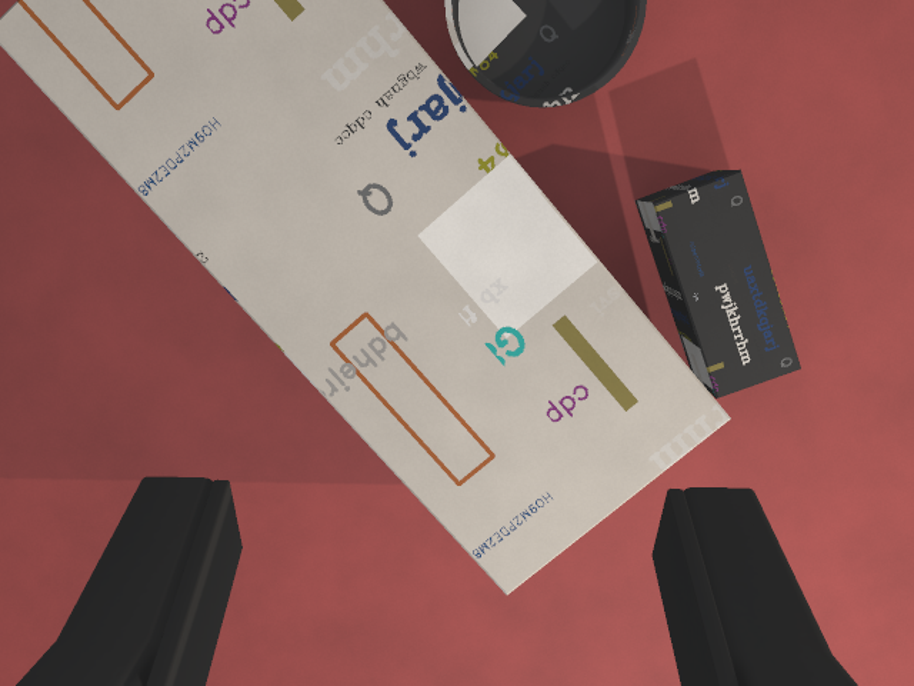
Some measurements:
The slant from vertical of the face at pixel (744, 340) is 90°.
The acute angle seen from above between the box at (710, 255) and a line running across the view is 69°.
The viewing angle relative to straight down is 11°.
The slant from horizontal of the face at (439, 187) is 0°.
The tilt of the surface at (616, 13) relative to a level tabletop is 1°.
